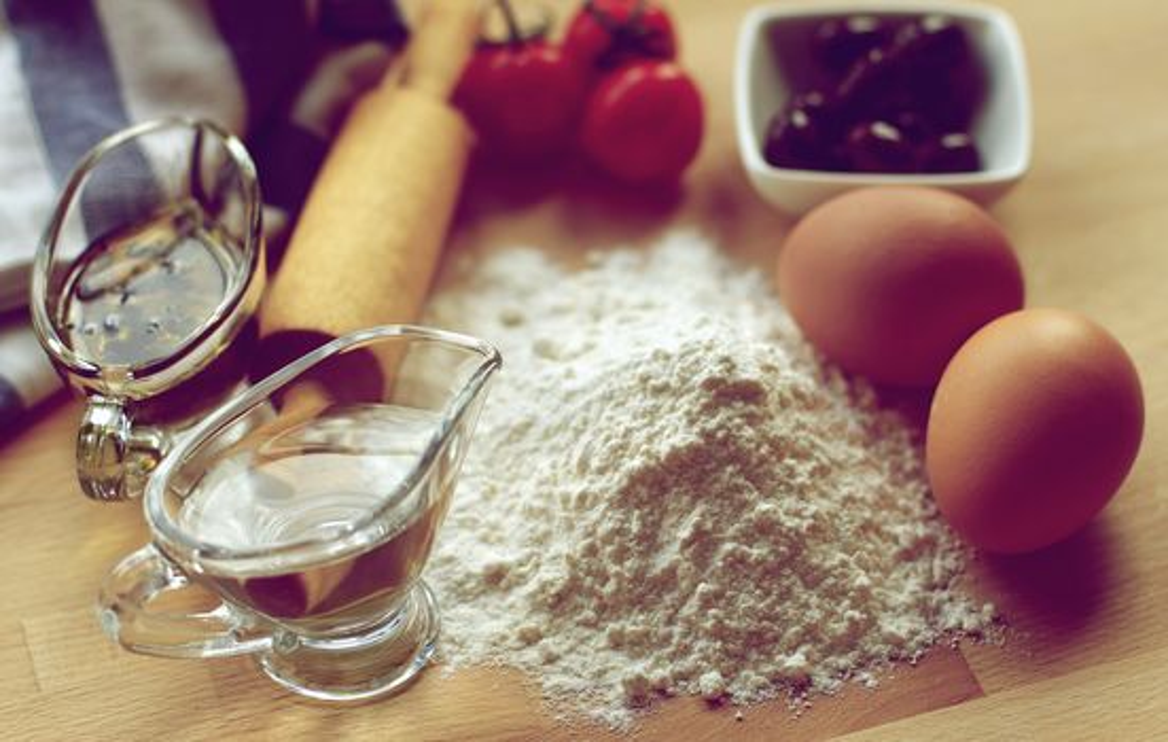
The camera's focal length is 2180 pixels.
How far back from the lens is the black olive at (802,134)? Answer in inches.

24.7 inches.

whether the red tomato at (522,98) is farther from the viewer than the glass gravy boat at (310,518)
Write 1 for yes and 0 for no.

1

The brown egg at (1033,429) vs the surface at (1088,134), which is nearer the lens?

The brown egg at (1033,429).

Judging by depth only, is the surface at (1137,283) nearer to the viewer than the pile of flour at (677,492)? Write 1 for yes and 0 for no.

0

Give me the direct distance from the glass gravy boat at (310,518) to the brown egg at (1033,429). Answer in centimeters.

17.3 centimeters.

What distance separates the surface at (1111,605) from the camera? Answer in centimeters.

53.4 centimeters.

